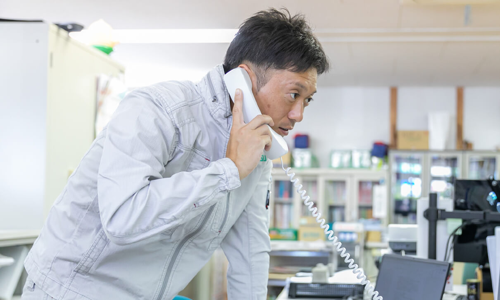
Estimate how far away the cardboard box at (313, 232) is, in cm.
653.9
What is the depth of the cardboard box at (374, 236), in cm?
668.4
